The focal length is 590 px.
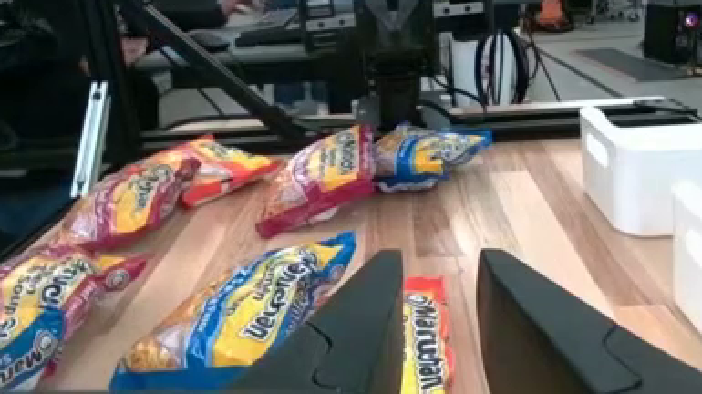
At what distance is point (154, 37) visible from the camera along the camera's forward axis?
28.98 inches

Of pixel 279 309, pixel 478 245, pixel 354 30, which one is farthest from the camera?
pixel 354 30

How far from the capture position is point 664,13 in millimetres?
4006

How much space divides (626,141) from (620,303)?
15.3 cm

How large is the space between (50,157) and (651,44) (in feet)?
14.54

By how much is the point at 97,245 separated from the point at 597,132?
1.462 ft

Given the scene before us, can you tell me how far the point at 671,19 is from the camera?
12.991 ft

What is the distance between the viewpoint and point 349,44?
0.60m

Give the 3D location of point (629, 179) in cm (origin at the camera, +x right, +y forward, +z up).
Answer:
(23.6, 48.1, 1.4)

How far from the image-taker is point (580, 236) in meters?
0.47

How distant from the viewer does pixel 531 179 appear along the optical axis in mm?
572

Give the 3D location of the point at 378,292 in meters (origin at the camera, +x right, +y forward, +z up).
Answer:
(0.004, 0.085, -0.014)

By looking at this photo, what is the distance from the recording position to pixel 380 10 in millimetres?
518

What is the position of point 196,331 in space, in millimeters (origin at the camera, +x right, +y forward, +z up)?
(-87, 341, -76)

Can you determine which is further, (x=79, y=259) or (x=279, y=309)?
(x=79, y=259)

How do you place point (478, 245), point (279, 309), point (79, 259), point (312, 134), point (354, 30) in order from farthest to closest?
point (312, 134)
point (354, 30)
point (478, 245)
point (79, 259)
point (279, 309)

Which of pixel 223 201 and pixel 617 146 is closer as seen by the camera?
pixel 617 146

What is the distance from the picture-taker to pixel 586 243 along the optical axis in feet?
1.50

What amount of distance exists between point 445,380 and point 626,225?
25.8 cm

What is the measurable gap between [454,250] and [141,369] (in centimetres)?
24.2

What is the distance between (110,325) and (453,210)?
291mm

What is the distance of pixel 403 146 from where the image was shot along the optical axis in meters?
0.58

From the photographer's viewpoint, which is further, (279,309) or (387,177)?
(387,177)
